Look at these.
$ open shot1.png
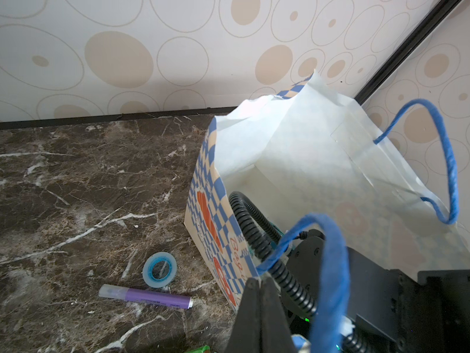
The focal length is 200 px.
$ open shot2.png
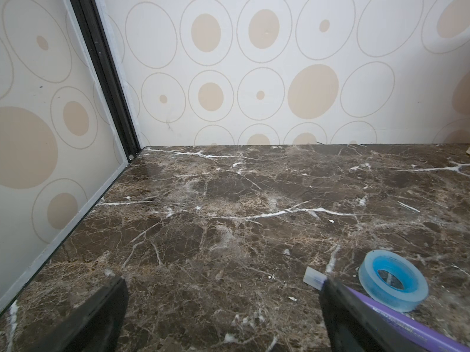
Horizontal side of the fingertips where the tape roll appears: right
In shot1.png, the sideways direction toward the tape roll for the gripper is left.
